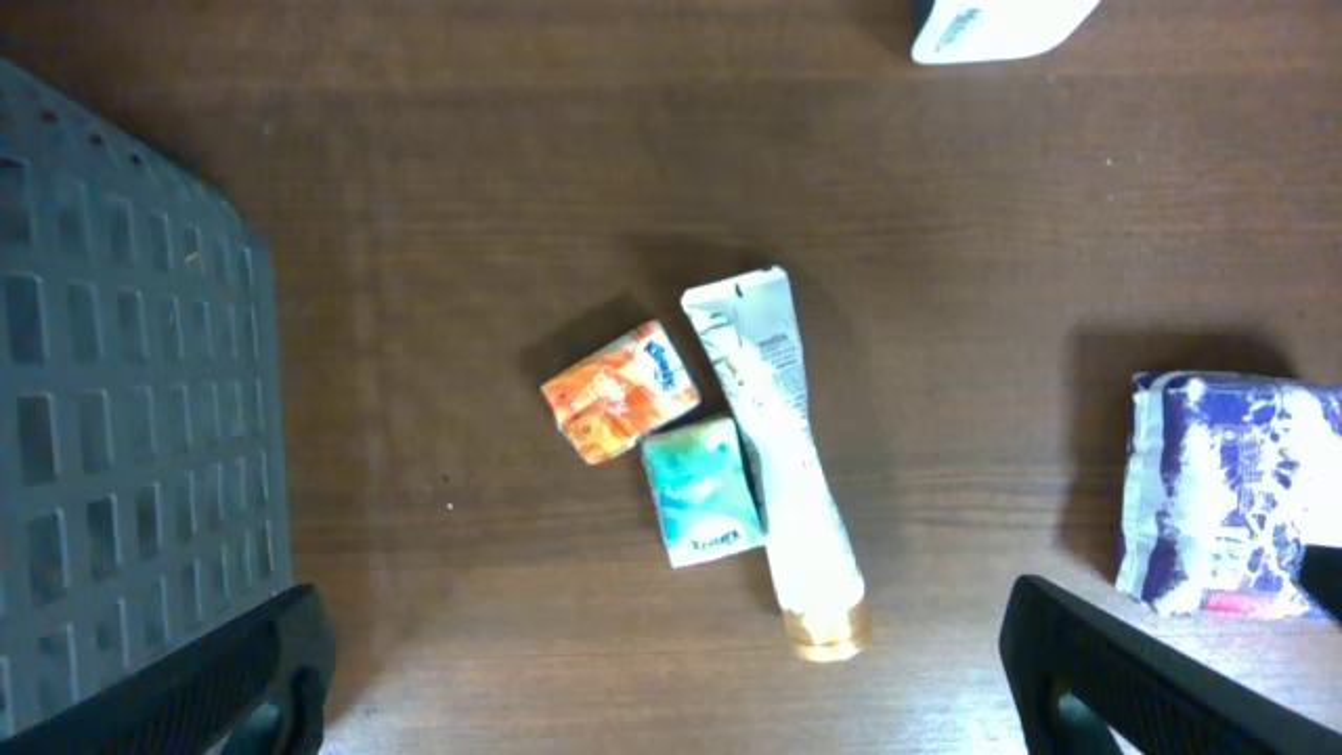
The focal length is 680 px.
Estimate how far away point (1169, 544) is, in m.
0.363
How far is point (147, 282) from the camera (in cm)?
27.1
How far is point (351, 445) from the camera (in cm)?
39.2
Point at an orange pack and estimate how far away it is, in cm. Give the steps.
Location: (625, 389)
Edge pixels: (560, 431), (680, 360)
Size in the image = √((680 - 560)² + (431 - 360)²) = 139 px
True size ≈ 7.6 cm
Depth = focal length × true size / size in the image = 680 × 7.6 / 139 = 37.2 cm
